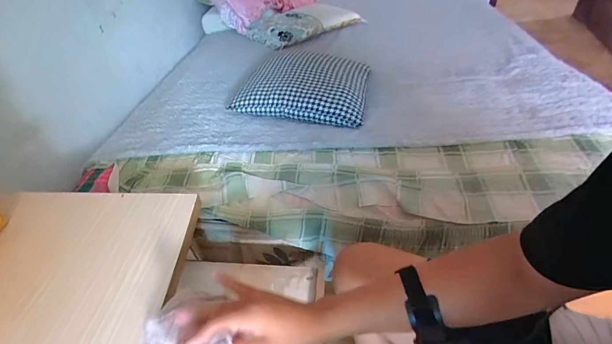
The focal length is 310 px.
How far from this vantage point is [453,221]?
2.179 ft

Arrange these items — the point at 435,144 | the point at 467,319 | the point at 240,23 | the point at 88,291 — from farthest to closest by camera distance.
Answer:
the point at 240,23 → the point at 435,144 → the point at 88,291 → the point at 467,319

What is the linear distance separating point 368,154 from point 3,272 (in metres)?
0.745

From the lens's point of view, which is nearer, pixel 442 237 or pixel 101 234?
pixel 101 234

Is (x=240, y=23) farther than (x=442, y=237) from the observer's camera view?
Yes

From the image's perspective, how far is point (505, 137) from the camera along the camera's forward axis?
0.799m

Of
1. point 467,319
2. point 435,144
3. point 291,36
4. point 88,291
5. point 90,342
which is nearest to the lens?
point 467,319

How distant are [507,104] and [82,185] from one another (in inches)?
48.60

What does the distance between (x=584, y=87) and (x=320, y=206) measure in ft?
3.006

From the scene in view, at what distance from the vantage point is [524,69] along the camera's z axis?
109.3 centimetres

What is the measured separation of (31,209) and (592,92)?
57.02 inches

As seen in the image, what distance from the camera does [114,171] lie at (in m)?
0.842

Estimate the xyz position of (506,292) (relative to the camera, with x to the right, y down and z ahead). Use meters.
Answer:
(0.215, 0.129, 0.333)

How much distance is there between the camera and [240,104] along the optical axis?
3.131 ft

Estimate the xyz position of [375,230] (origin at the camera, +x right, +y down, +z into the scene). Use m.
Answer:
(0.154, 0.130, 0.692)

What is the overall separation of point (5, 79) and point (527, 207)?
1477mm

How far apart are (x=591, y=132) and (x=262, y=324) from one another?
36.72 inches

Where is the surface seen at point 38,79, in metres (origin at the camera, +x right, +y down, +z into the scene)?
(-0.900, -0.312, 1.044)

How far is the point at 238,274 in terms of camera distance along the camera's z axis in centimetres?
67.2

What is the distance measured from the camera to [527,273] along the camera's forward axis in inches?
12.69

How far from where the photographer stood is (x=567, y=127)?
0.809 meters

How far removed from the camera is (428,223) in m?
0.674
